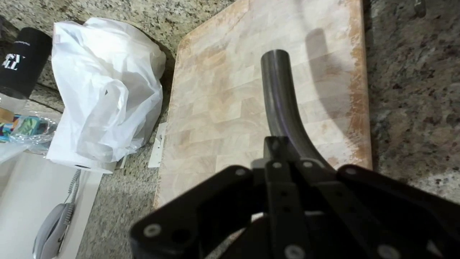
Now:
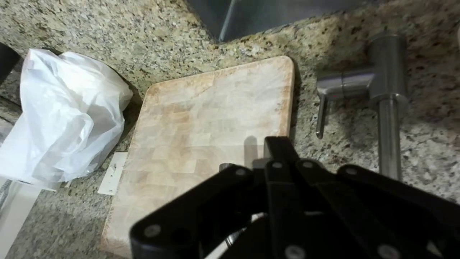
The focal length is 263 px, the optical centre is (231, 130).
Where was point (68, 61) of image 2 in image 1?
[91, 27]
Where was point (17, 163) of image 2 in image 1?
[68, 146]
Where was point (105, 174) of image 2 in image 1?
[153, 147]
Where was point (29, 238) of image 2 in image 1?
[97, 221]
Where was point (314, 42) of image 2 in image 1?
out of view
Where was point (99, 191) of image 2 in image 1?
[149, 165]
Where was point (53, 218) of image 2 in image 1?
[114, 199]
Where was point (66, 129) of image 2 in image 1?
[101, 100]
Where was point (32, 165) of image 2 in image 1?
[76, 141]
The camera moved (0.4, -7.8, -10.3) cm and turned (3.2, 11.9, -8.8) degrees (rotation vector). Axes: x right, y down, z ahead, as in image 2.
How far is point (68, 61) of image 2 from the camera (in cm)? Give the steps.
Same point in image 1: (91, 27)
Lens distortion: small
Without the rotation = (91, 27) rotated by (-3.2, -11.9, 8.8) degrees = (36, 4)
Disparity in y = 4 - 61 = -57 px
Pixels from centre = 4 - 130 = -126 px
Depth = (focal length × move down - pixels from centre × move ahead) / disparity = (263 × (-7.8) - (-126) × (-10.3)) / (-57) = (-2051.4 - 1297.8) / (-57) = -3349.2 / (-57) = 58.8 cm
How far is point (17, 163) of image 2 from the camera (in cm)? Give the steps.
Same point in image 1: (68, 146)
Lens distortion: small
Without the rotation = (68, 146) rotated by (-3.2, -11.9, 8.8) degrees = (-23, 131)
Disparity in x = -23 - 17 = -40 px
Pixels from centre = -23 - 231 = -254 px
Depth = (focal length × move right - pixels from centre × move ahead) / disparity = (263 × 0.4 - (-254) × (-10.3)) / (-40) = (105.2 - 2616.2) / (-40) = -2511 / (-40) = 62.8 cm
